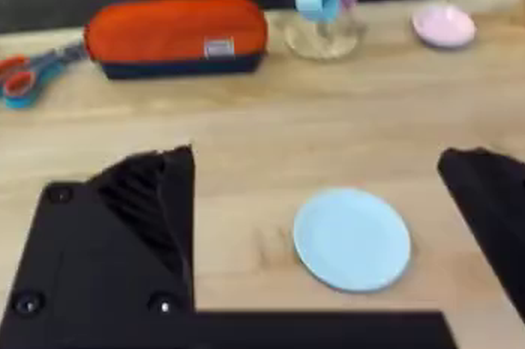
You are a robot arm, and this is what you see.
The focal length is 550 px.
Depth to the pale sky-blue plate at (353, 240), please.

About 55.5 cm.

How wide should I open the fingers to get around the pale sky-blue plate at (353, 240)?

It measures about 11.4 cm.

